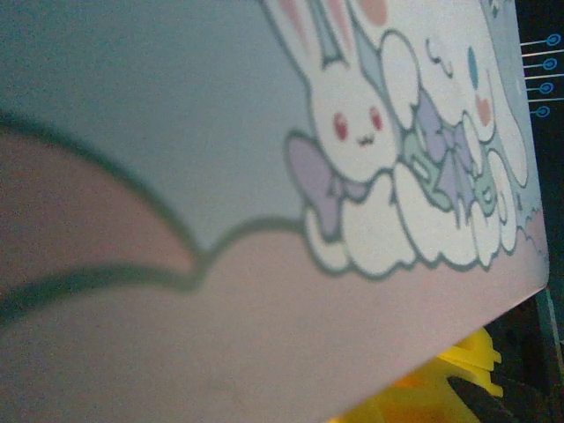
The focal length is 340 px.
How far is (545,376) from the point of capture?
0.12m

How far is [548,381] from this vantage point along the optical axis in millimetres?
120

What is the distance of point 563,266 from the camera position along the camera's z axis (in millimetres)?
529

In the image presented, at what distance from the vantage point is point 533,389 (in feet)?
0.39

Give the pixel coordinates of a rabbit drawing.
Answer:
(352, 123)

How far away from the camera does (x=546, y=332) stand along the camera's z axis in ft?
0.41
